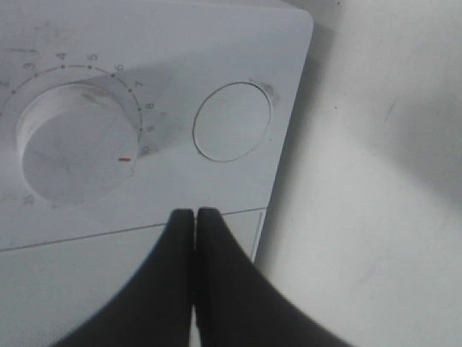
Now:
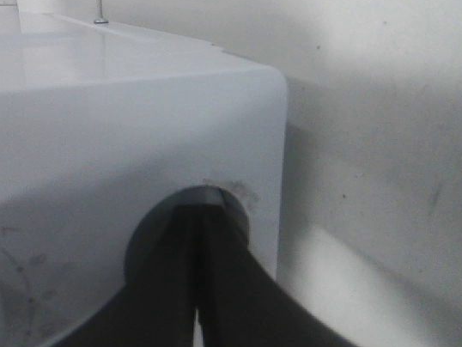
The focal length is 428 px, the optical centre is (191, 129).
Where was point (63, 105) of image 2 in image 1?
[181, 14]
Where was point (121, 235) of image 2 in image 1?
[195, 103]
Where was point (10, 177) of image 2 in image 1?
[145, 52]
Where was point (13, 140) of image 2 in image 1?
[151, 30]
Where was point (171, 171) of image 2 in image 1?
[232, 68]
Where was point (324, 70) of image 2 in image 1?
[339, 19]
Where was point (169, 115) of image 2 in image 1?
[238, 32]
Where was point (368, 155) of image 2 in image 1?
[356, 80]
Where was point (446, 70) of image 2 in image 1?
[413, 29]
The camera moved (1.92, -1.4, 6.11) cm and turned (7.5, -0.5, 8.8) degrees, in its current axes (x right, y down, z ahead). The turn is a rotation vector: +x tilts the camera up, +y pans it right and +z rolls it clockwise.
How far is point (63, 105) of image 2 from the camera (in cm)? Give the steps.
Match in image 1: (181, 14)
Lens distortion: small
Corrected for the turn = (181, 14) rotated by (-7.5, 0.5, -8.8) degrees = (172, 75)
Shift in x = 172 - 63 = 109 px
Pixels from centre = 172 - 191 = -19 px
Depth = (focal length * move right - pixels from centre * move ahead) / shift = (428 * 1.92 - (-19) * 6.11) / 109 = (821.76 - (-116.09)) / 109 = 937.85 / 109 = 8.6 cm
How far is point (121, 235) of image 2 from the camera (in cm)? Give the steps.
Match in image 1: (195, 103)
Lens distortion: small
Corrected for the turn = (195, 103) rotated by (-7.5, 0.5, -8.8) degrees = (199, 158)
Shift in x = 199 - 121 = 78 px
Pixels from centre = 199 - 191 = 8 px
Depth = (focal length * move right - pixels from centre * move ahead) / shift = (428 * 1.92 - 8 * 6.11) / 78 = (821.76 - 48.88) / 78 = 772.88 / 78 = 9.9 cm
